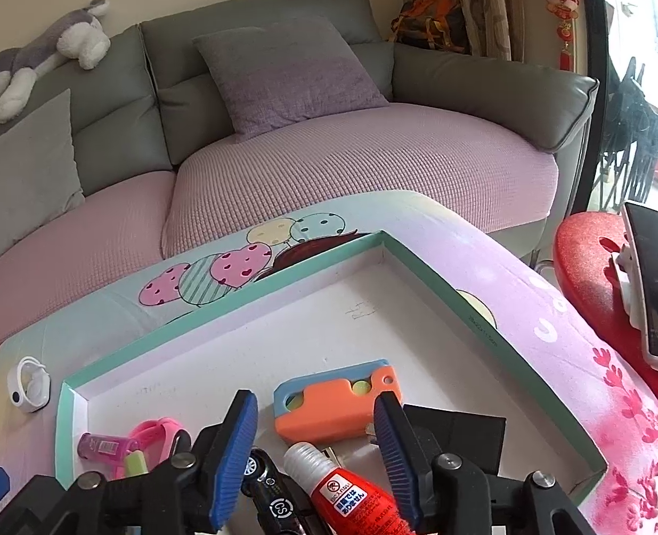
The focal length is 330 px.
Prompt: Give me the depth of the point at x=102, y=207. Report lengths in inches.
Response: about 23.1 inches

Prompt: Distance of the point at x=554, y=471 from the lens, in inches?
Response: about 4.9 inches

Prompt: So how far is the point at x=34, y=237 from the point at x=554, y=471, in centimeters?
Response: about 94.1 centimeters

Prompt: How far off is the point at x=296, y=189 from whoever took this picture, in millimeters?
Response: about 458 millimeters

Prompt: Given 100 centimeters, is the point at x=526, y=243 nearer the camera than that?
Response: yes

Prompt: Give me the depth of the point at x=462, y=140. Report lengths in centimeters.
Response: about 55.4 centimeters

